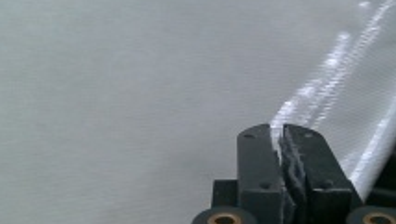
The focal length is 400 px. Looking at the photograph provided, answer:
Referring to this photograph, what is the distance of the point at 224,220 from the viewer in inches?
2.95

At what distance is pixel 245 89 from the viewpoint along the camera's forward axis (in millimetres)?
147

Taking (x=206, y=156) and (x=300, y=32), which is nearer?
(x=206, y=156)

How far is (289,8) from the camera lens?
0.523 feet

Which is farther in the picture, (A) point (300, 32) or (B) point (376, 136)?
(A) point (300, 32)

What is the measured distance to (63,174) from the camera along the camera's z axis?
13.7 centimetres

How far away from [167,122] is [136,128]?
0.037 ft

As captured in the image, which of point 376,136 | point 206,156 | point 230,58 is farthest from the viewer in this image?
point 230,58

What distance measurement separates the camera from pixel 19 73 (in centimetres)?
14.9

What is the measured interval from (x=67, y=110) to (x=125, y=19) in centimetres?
4.0

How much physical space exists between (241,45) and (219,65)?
0.039 ft

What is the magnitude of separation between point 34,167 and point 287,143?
0.087 m

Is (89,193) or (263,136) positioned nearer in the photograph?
(263,136)

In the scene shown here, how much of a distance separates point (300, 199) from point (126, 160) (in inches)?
2.92

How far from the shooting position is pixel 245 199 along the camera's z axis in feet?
0.259

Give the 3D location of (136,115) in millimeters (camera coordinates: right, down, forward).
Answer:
(-22, 2, 146)

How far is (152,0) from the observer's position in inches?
6.22

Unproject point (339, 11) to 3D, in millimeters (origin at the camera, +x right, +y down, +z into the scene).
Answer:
(56, -40, 159)

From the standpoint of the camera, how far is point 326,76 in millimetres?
144

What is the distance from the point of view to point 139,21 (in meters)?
0.156

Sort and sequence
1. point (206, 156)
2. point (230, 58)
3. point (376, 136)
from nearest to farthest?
1. point (376, 136)
2. point (206, 156)
3. point (230, 58)

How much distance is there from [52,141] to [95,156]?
1.5 centimetres

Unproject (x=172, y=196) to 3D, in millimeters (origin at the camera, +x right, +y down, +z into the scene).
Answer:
(-8, 27, 125)
